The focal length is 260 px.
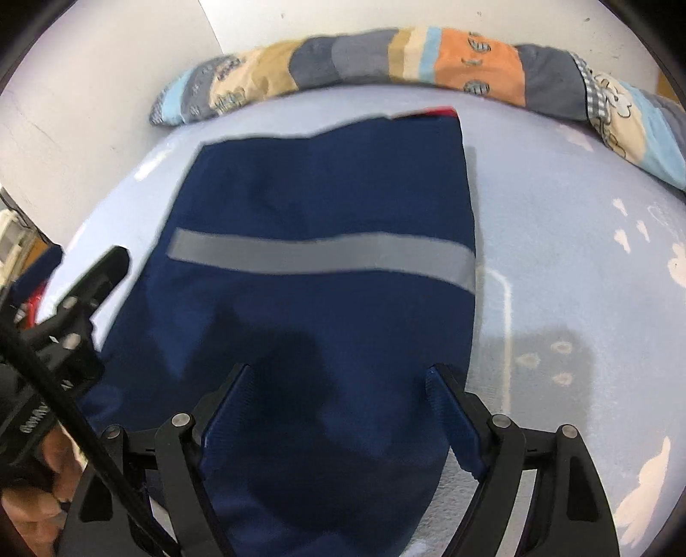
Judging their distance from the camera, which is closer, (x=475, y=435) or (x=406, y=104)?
(x=475, y=435)

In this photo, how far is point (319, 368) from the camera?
4.81 inches

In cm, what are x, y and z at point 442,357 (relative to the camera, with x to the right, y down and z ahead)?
(5.0, 3.1, 11.6)

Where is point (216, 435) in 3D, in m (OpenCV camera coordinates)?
(-0.039, 0.045, 0.068)

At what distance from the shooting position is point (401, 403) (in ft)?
0.35

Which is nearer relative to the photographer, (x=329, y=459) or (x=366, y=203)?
(x=329, y=459)

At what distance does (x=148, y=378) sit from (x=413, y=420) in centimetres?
16.1

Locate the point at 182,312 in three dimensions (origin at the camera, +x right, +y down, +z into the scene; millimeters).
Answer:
(-102, 13, 150)

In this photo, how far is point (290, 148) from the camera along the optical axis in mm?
194

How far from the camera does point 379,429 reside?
104 millimetres

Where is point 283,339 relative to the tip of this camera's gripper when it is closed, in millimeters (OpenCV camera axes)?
(-30, -13, 3)

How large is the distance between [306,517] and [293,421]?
0.05 metres

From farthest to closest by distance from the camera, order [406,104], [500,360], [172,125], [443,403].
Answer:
[172,125] > [406,104] > [500,360] > [443,403]

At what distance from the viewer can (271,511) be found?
0.297 ft

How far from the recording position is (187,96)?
524 millimetres

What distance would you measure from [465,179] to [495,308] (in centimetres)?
9.4

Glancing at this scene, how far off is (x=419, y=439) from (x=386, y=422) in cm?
1.8

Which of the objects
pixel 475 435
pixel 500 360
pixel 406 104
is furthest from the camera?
pixel 406 104

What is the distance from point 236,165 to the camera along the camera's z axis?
0.616 ft

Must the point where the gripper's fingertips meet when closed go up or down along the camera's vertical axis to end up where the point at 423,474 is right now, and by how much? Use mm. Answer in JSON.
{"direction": "down", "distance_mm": 47}

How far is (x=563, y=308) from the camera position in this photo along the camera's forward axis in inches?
5.44

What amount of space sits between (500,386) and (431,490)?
0.242 feet

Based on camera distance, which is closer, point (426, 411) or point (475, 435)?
point (475, 435)

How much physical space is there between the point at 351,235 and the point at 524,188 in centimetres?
20.3

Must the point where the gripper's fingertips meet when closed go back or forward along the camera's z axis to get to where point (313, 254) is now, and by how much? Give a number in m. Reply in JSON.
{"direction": "forward", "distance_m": 0.023}

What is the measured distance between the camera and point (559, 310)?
0.454ft

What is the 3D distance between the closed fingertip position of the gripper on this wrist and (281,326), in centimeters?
3.7
